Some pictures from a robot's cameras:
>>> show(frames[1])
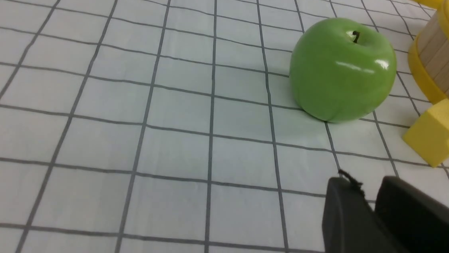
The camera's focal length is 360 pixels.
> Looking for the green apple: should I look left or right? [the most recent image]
right
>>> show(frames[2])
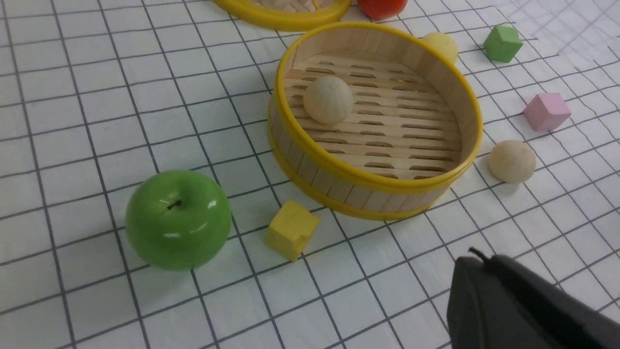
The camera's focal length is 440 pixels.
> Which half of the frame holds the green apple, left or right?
left
